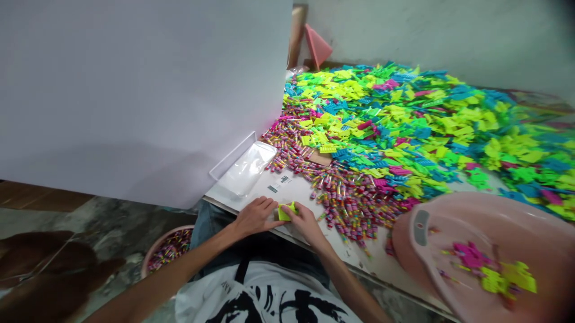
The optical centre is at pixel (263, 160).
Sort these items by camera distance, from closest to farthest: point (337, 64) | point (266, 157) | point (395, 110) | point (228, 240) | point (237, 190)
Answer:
point (228, 240)
point (237, 190)
point (266, 157)
point (395, 110)
point (337, 64)

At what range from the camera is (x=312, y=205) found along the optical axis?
1.365ft

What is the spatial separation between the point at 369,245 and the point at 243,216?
0.339 m

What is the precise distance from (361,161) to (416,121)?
1.160 ft

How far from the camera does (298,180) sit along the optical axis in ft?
1.546

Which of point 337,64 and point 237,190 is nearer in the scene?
point 237,190

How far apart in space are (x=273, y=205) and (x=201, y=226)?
0.265 metres

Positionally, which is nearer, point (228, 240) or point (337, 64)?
point (228, 240)

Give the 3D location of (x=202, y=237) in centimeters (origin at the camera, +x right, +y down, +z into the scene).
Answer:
(-19.0, 31.7, 43.8)

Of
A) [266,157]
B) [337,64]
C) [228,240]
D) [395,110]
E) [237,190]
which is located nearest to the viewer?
[228,240]

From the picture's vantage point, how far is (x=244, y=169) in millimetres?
452

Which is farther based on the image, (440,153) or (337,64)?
(337,64)

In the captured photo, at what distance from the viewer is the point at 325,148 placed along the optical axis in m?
0.508

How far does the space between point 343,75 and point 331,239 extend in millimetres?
905

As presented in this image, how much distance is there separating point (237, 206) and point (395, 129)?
710mm

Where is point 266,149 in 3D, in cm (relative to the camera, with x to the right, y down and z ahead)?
(1.1, -5.3, 50.6)

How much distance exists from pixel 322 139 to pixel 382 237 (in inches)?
16.58

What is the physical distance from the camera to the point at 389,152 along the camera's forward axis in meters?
0.527

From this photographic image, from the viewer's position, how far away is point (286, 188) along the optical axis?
17.79 inches

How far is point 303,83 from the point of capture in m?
0.732

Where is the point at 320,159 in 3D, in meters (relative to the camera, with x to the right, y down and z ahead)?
(0.202, -0.004, 0.504)

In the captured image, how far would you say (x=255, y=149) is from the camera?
498 millimetres

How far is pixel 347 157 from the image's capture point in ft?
1.606
